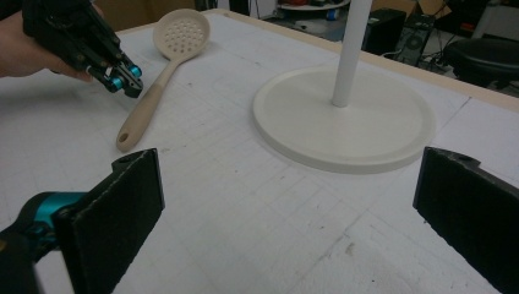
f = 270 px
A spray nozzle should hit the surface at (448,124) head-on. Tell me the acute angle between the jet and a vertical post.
0°.
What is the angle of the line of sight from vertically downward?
50°.
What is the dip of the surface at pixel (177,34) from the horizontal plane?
27°.
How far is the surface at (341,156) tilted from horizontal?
2°.
